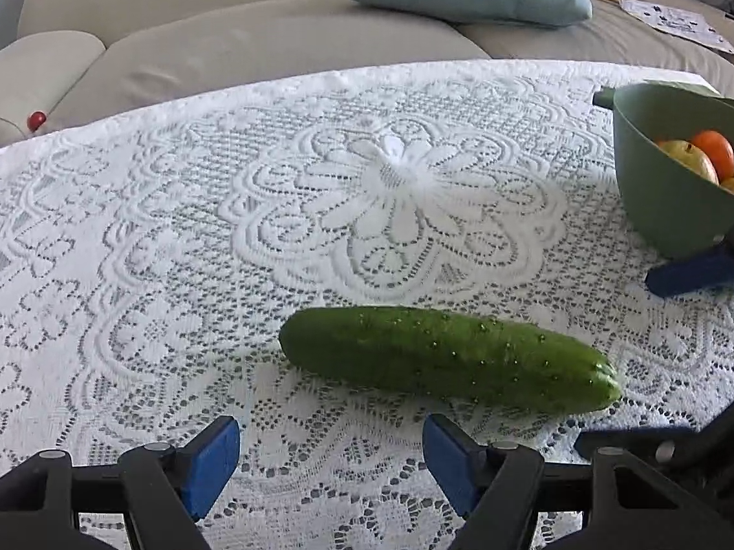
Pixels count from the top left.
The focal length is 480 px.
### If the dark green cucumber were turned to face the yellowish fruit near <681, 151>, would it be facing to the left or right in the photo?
right

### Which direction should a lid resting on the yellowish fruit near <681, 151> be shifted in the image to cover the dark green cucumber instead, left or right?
left

